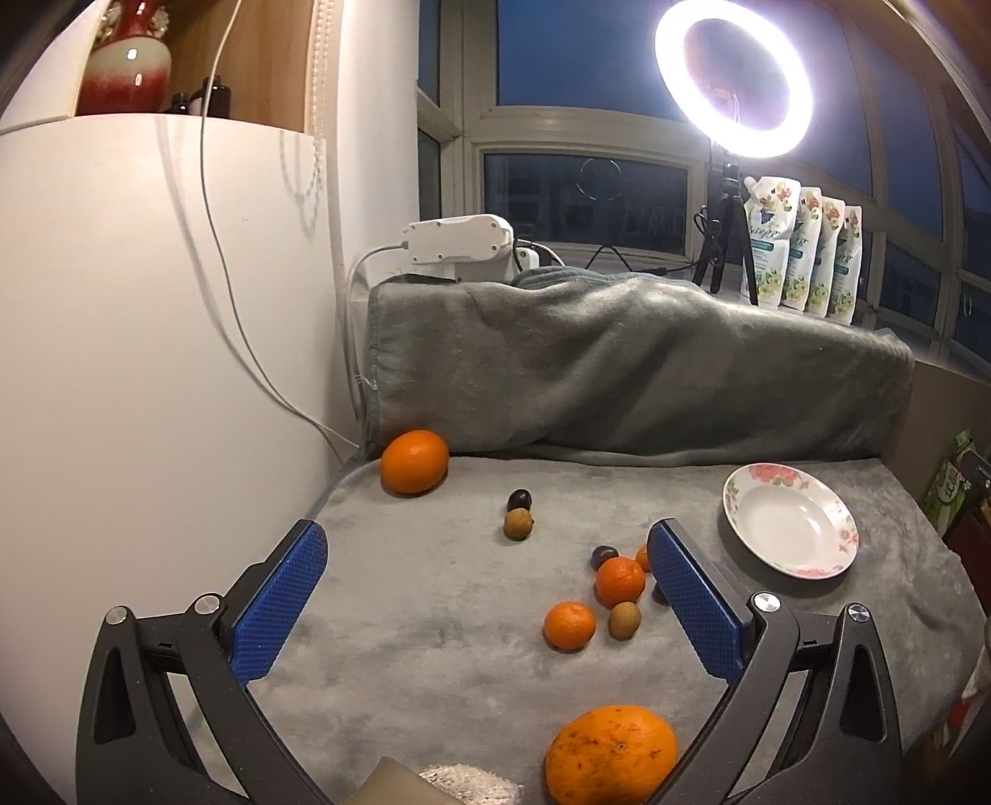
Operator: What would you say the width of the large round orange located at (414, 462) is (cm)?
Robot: The large round orange located at (414, 462) is roughly 7.1cm across.
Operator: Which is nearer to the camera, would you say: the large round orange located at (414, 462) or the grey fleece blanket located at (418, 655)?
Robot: Weighing the large round orange located at (414, 462) against the grey fleece blanket located at (418, 655) for camera distance, the nearer is the grey fleece blanket.
